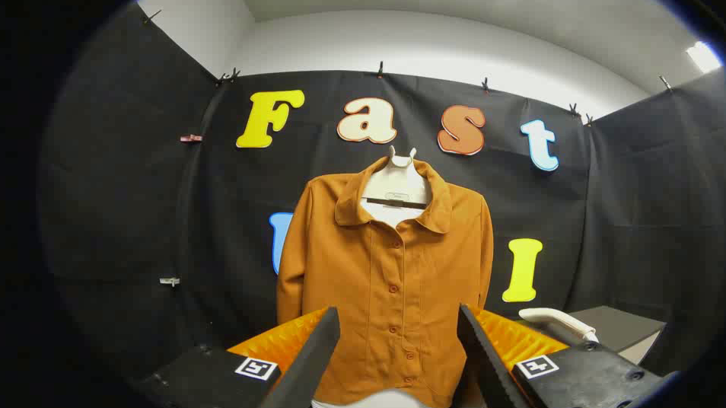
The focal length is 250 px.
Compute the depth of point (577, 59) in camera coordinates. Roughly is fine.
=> ~41 in
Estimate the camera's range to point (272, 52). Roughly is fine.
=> ~42 in
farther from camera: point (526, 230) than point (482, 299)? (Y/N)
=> Y
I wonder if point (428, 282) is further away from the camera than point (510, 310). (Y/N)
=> N
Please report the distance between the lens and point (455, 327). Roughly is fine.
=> ~15 in
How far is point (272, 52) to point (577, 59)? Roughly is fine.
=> ~85 in
